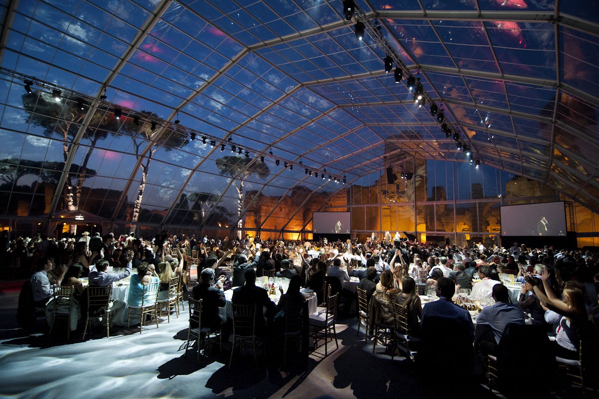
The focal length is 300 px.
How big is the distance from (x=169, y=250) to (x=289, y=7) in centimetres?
1069

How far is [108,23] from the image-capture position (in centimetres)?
920

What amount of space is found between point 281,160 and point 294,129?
381 cm

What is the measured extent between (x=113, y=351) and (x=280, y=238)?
72.3ft

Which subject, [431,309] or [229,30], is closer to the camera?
[431,309]

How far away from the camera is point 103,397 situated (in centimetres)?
347

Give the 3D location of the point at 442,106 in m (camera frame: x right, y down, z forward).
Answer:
(6.22, -4.03, 12.89)

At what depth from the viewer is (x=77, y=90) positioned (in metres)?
11.7

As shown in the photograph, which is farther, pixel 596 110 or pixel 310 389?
pixel 596 110

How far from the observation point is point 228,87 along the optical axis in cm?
1292

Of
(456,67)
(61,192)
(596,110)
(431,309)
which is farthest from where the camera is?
(61,192)

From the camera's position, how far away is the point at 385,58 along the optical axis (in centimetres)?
877

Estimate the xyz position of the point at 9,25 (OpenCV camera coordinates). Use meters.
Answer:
(-8.80, -5.27, 9.02)

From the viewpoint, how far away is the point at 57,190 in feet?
46.3

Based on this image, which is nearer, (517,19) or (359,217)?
(517,19)

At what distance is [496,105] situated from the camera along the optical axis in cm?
1042

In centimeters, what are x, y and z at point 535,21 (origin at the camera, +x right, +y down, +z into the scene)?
(466, -351, 587)

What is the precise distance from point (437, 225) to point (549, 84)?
15826 mm

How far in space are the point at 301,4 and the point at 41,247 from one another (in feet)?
39.4

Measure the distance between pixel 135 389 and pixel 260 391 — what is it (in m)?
1.53

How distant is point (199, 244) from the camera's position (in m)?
19.1

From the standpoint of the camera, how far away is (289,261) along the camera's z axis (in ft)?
26.2

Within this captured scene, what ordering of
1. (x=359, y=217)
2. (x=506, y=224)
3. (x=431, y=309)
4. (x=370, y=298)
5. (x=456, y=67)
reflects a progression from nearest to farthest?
(x=431, y=309), (x=370, y=298), (x=456, y=67), (x=506, y=224), (x=359, y=217)
